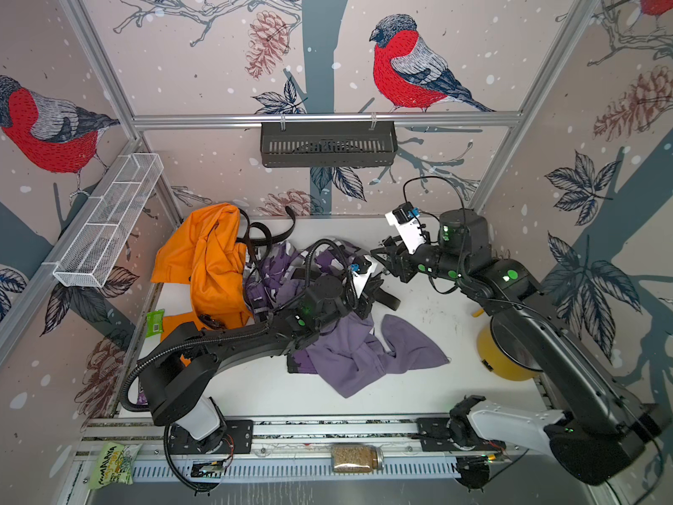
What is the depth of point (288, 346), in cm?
57.5
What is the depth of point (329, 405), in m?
0.805
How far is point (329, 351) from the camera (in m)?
0.842
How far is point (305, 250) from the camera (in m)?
1.051
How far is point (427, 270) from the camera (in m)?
0.566
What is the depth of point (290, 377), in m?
0.841
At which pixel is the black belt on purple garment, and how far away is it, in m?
(364, 311), 0.665 m
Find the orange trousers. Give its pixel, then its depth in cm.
(206, 253), 96.4 cm
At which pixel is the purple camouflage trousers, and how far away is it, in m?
(276, 274), 0.975 m
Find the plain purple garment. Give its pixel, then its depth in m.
(345, 353), 0.836 m
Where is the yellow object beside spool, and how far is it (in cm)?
(492, 359), 83.5 cm
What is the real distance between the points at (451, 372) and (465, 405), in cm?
20.0
